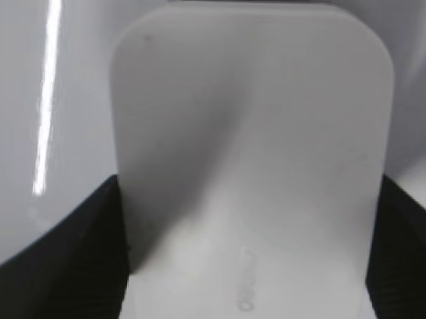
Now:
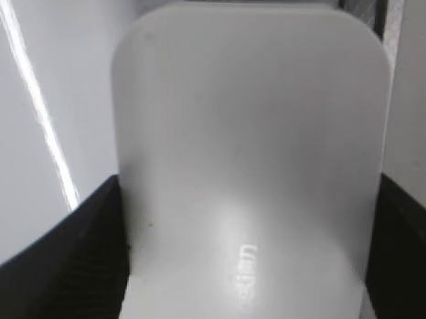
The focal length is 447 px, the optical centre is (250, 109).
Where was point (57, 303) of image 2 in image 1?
on the gripper
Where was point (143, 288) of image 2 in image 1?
moved
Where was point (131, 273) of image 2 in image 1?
moved
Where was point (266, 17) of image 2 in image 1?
moved
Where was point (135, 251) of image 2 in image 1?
moved
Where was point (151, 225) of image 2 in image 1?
moved
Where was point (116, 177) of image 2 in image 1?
on the gripper
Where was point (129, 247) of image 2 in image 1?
on the gripper
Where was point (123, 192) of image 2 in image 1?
on the gripper
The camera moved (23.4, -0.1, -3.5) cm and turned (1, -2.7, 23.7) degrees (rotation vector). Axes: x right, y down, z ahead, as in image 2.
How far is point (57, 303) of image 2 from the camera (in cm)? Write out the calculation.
Match in image 1: it moves with the camera, so can't triangulate
Depth ≈ 7.1 cm
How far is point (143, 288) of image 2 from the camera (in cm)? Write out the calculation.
Match in image 1: it moved, so can't triangulate
Depth ≈ 11.5 cm
